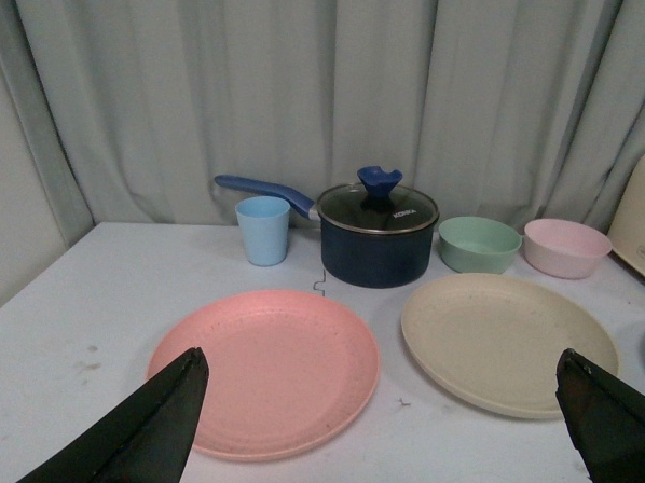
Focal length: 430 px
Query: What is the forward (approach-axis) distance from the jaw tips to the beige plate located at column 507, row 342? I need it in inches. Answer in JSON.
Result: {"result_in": 11.7}
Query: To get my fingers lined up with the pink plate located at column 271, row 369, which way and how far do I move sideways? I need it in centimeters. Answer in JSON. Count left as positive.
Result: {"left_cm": 7.4}
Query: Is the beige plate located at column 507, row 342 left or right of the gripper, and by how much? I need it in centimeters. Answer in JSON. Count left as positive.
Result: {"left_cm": -18.7}
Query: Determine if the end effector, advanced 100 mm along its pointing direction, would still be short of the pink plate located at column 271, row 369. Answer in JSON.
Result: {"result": true}
